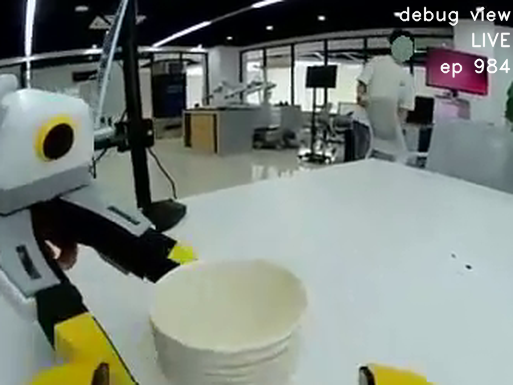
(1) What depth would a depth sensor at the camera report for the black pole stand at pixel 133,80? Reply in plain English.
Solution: I'd estimate 0.64 m.
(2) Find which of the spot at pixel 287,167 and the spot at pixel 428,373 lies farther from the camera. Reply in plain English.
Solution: The spot at pixel 287,167 is deeper.
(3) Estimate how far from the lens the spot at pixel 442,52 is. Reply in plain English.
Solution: The camera is 2.41 m from the spot at pixel 442,52.
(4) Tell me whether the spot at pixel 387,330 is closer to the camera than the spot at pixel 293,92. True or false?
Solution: true
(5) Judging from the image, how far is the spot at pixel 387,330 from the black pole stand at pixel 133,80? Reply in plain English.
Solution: The distance is about 0.65 m.
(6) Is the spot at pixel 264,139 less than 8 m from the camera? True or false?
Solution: true
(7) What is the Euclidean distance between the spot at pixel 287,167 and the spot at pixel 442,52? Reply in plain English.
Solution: I'd say 2.64 m.
